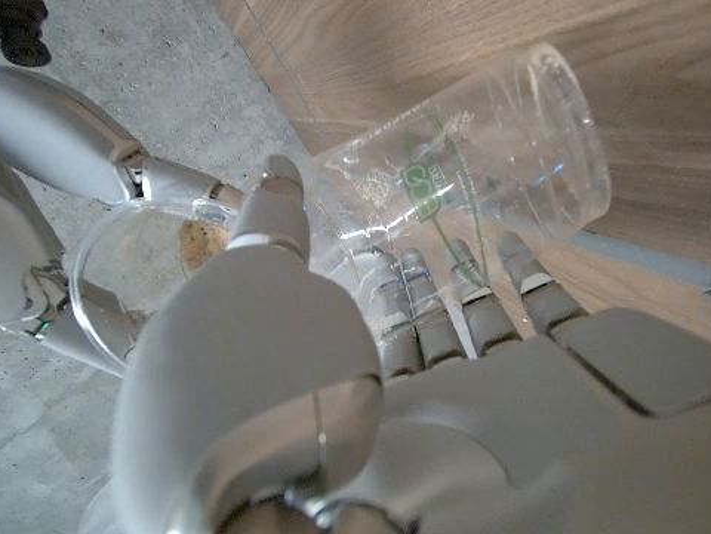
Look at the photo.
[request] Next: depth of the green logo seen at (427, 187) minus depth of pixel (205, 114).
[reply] about -619mm
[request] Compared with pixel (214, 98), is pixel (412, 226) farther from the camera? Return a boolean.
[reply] false
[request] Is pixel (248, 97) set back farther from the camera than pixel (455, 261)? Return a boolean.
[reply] true
